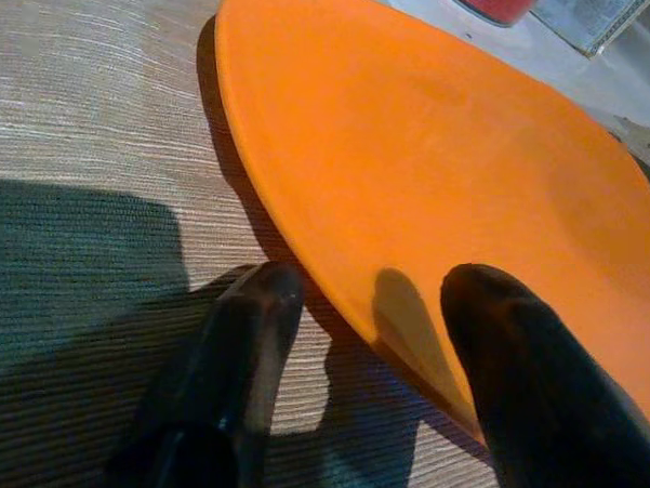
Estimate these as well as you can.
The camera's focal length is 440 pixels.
From the lens, the surface at (41,233) is about 9.1 cm away.
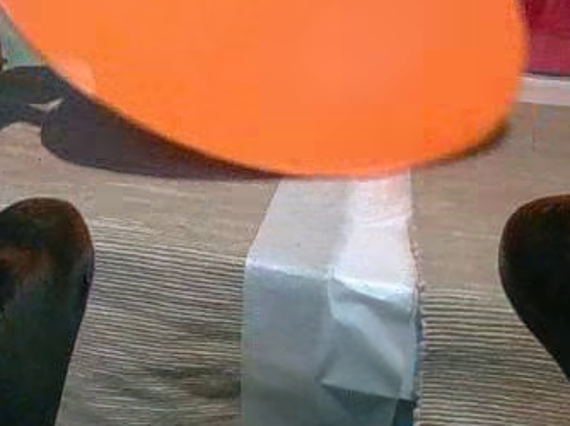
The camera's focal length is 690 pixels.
From the lens, the surface at (461,247) is about 20.7 cm away.
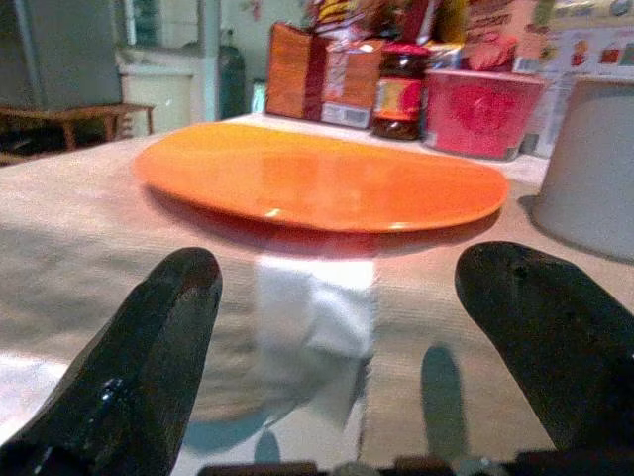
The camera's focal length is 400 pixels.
From the lens, the surface at (595,249) is about 20.0 cm away.
